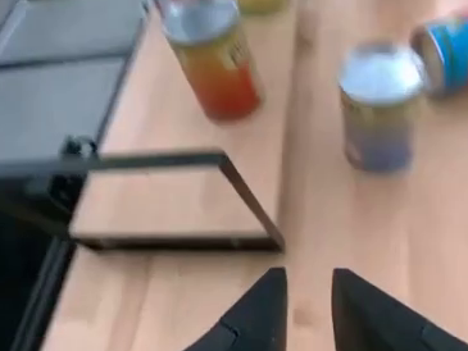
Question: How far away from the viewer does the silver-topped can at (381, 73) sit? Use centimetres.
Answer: It's roughly 33.3 centimetres from the lens.

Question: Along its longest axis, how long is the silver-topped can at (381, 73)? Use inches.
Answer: Best guess, 4.5 inches.

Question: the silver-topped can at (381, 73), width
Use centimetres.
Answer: It's about 5.9 centimetres across.

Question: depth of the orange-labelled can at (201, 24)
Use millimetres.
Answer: Depth: 338 millimetres.

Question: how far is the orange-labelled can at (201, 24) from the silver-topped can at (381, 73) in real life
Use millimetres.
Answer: The distance is about 151 millimetres.

